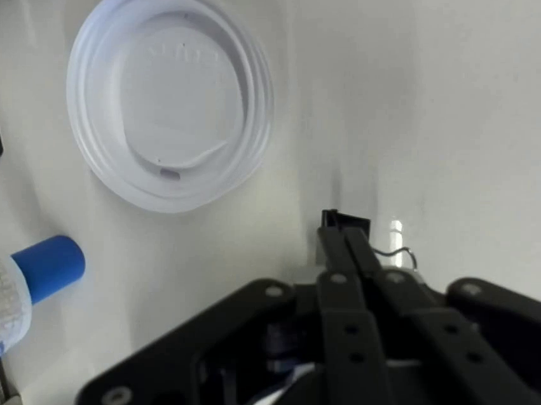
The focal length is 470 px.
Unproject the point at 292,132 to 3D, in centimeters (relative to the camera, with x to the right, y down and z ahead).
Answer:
(1.0, -3.1, 20.8)

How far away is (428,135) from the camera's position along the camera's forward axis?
19.0 centimetres

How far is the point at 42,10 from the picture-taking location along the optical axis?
0.230m

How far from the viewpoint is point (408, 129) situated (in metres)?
0.191

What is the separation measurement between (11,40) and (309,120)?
0.543 ft

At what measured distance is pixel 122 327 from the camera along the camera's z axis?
272 millimetres

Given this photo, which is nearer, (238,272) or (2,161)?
(238,272)

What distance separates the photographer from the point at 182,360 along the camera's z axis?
94mm

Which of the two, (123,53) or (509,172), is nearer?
(509,172)

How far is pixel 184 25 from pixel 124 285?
145 millimetres

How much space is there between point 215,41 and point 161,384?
158 millimetres

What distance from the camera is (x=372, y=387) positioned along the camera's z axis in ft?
0.261

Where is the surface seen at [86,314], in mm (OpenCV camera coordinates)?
(-111, 68, 279)

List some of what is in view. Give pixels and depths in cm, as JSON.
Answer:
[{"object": "white lid", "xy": [173, 98], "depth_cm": 20.7}]

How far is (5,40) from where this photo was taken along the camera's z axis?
0.797 feet

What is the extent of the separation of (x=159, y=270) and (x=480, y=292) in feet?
0.576

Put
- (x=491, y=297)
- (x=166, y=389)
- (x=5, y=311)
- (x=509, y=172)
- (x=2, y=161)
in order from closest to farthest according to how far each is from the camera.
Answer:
(x=166, y=389) → (x=491, y=297) → (x=509, y=172) → (x=5, y=311) → (x=2, y=161)

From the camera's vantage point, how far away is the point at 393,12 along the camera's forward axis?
18.1 centimetres
